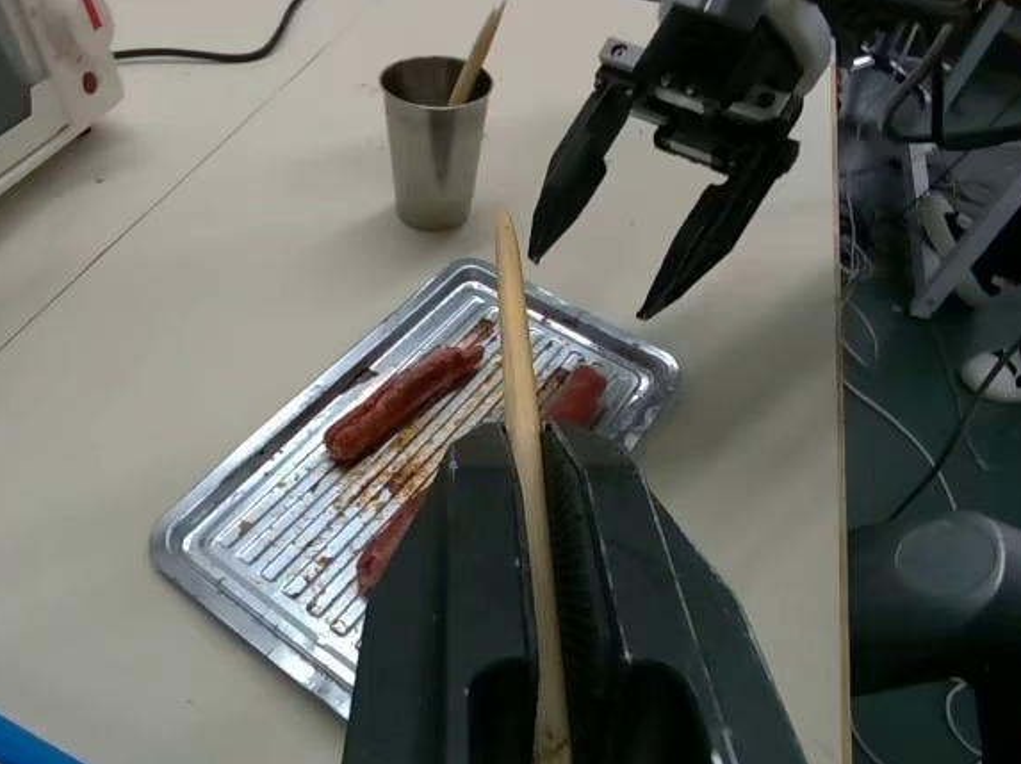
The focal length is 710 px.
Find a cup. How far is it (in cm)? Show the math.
Location: (437, 143)
Opposite edges: (436, 56), (436, 230)
Size in the image = 230 - 56 = 174 px
Real size ≈ 10.1 cm
Distance from the camera = focal length · real size / size in the image = 710 · 10.1 / 174 = 41.2 cm
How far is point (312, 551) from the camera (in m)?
0.280
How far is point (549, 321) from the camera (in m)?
0.379
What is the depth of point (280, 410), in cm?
32.6
